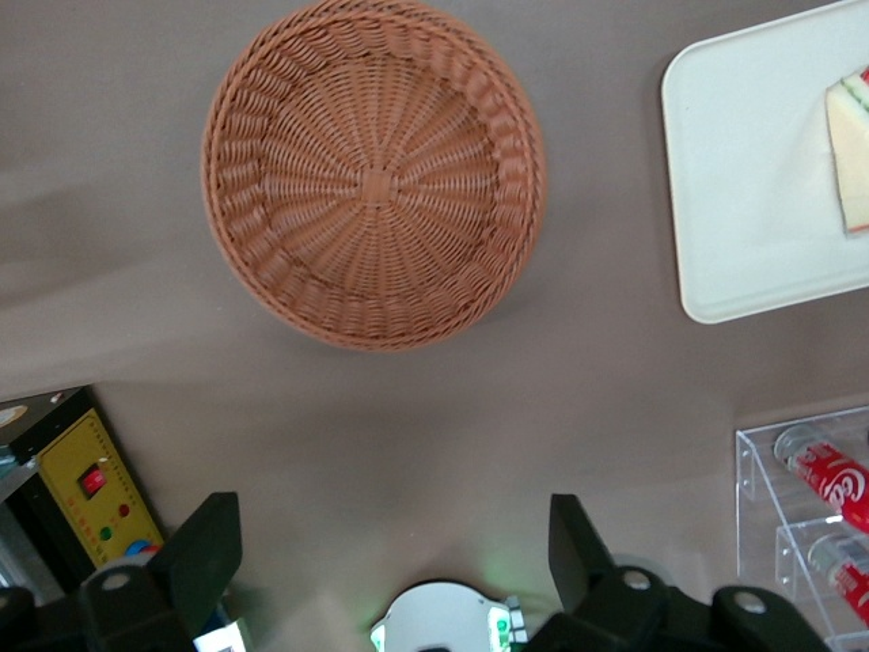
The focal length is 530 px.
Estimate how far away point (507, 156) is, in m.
0.461
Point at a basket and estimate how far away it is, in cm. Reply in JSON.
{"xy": [375, 170], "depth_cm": 48.0}
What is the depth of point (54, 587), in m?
0.513
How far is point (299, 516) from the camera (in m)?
0.646
